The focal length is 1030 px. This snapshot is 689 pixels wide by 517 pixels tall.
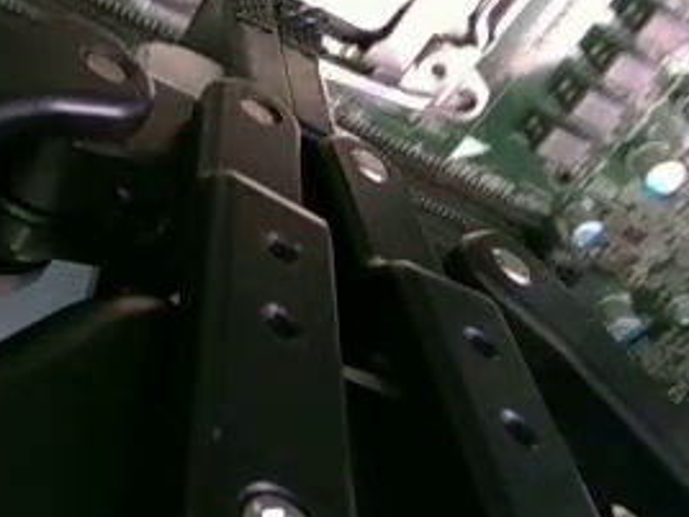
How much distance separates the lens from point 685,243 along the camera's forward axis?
0.251 meters

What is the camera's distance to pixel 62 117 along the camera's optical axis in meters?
0.099

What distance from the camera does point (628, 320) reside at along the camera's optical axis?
0.254 meters

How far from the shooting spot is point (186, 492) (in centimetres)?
6.5

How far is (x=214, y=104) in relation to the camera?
115mm

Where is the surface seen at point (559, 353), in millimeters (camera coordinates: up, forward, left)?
(-9, 112, -22)

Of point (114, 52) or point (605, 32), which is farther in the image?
point (605, 32)

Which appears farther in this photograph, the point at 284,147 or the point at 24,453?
the point at 284,147

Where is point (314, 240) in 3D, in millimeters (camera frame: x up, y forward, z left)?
(2, 99, 3)

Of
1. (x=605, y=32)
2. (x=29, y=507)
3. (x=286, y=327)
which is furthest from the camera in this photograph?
(x=605, y=32)

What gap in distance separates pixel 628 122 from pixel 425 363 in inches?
5.85

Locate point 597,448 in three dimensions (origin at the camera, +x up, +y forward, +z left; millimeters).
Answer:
(-18, 108, -24)

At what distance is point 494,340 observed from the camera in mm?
100

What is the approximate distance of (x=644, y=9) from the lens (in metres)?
0.206

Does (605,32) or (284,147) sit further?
(605,32)

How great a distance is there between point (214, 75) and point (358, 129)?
0.089 meters

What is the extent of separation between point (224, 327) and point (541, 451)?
2.8 centimetres

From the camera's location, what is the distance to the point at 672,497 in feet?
0.337

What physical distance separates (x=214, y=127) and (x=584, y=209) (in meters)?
0.143

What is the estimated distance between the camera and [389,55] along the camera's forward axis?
20.1 cm

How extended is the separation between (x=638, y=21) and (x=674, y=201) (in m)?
0.052

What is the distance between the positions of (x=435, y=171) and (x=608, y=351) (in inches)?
4.45

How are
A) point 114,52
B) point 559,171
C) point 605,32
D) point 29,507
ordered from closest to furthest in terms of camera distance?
1. point 29,507
2. point 114,52
3. point 605,32
4. point 559,171
